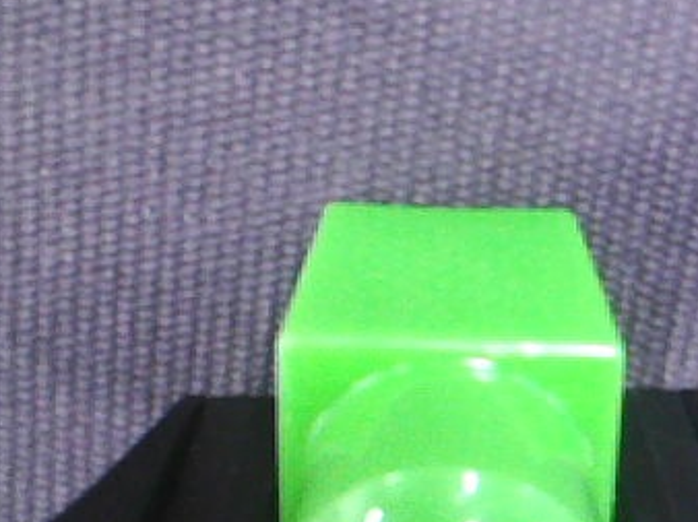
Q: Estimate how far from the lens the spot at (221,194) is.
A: The spot at (221,194) is at a depth of 0.125m.
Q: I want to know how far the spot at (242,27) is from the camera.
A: The image puts the spot at (242,27) at a depth of 0.117m.
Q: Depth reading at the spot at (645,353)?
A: The spot at (645,353) has a depth from the camera of 0.127m.
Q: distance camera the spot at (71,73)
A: Along the camera's viewing axis, the spot at (71,73) is 0.121m out.
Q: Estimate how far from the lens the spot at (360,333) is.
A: Measured from the camera, the spot at (360,333) is 0.088m away.
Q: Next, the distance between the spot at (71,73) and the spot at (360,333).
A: The vector from the spot at (71,73) to the spot at (360,333) has a length of 0.055m.
